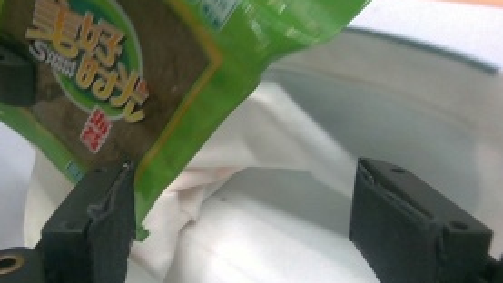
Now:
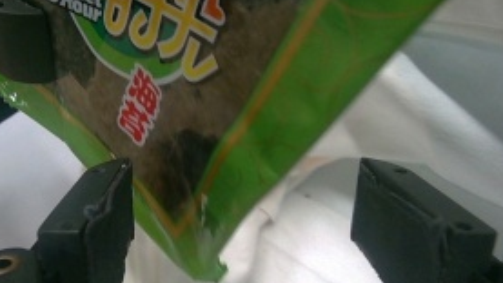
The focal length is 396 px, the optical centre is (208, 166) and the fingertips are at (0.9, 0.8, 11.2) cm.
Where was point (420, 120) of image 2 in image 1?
[293, 137]
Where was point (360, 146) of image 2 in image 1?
[258, 157]
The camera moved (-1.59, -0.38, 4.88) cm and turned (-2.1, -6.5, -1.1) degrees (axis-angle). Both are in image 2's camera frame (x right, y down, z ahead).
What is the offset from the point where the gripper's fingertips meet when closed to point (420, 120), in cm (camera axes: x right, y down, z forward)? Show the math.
In image 1: (293, 137)
Lens distortion: small
With the camera's turn undone = (293, 137) rotated by (2.1, 6.5, 1.1) degrees = (342, 123)
Parallax in x = 342 - 420 = -78 px
Pixels from centre = 342 - 208 = 134 px
Depth = (focal length * move right - pixels from centre * move ahead) / parallax = (396 * (-1.59) - 134 * 4.88) / (-78) = (-629.64 - 653.92) / (-78) = -1283.56 / (-78) = 16.5 cm
Right of the camera = (x - centre x) * depth / focal length = (420 - 208) * 16.5 / 396 = 8.8 cm
Down from the camera = (y - centre y) * depth / focal length = (120 - 166) * 16.5 / 396 = -1.9 cm
Offset = (right, down, depth) - fingertips = (8.8, -1.9, 16.5) - (0.9, 0.8, 11.2) = (7.9, -2.7, 5.3) cm
Between the fingers? no
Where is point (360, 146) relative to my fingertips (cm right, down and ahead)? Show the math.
In image 1: (258, 157)
Lens distortion: small
With the camera's turn undone = (258, 157) rotated by (2.1, 6.5, 1.1) degrees = (305, 144)
Parallax in x = 305 - 360 = -55 px
Pixels from centre = 305 - 208 = 97 px
Depth = (focal length * move right - pixels from centre * move ahead) / parallax = (396 * (-1.59) - 97 * 4.88) / (-55) = (-629.64 - 473.36) / (-55) = -1103 / (-55) = 20.1 cm
Right of the camera = (x - centre x) * depth / focal length = (360 - 208) * 20.1 / 396 = 7.7 cm
Down from the camera = (y - centre y) * depth / focal length = (146 - 166) * 20.1 / 396 = -1.0 cm
Offset = (right, down, depth) - fingertips = (7.7, -1.0, 20.1) - (0.9, 0.8, 11.2) = (6.8, -1.8, 8.9) cm
Between the fingers? no
